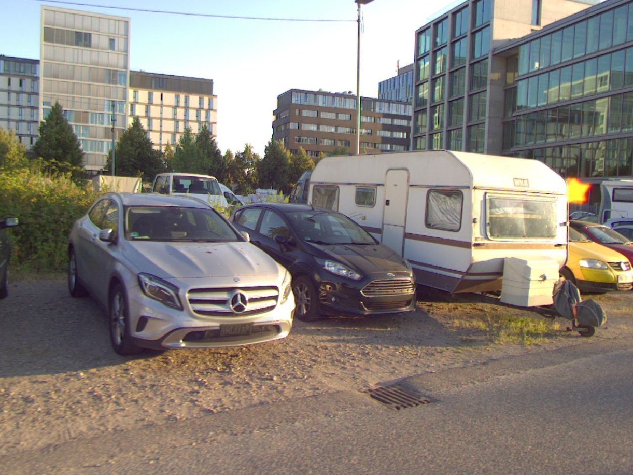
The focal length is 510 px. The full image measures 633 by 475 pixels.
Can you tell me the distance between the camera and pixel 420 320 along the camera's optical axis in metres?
7.33

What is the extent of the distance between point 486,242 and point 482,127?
54.6 meters

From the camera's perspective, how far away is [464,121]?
61769 millimetres

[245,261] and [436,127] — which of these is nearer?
[245,261]

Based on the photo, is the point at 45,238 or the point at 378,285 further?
the point at 45,238

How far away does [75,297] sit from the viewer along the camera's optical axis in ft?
22.5

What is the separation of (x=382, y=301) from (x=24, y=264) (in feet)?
20.5

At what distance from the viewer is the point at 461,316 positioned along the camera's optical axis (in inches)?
307

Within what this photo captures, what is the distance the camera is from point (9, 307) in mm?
6035

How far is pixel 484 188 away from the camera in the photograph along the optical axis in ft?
24.3

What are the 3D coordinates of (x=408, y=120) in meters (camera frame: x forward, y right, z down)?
(72.84, 12.68, -15.81)

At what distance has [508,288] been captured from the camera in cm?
751

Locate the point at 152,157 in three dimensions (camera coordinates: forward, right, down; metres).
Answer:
(67.33, -22.34, -10.51)

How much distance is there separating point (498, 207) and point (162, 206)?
4762mm

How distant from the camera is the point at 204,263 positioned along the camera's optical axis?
4720mm

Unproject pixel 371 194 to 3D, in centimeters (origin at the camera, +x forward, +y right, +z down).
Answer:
(905, 94, -73)

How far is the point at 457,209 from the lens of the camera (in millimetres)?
7469

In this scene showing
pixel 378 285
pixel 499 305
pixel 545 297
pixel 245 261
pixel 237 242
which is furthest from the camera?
pixel 499 305

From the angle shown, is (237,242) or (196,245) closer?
(196,245)

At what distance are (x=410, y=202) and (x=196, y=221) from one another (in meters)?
3.42

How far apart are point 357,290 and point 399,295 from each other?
2.33ft

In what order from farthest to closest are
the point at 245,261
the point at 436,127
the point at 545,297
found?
1. the point at 436,127
2. the point at 545,297
3. the point at 245,261

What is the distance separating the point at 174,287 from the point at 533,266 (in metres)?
5.22
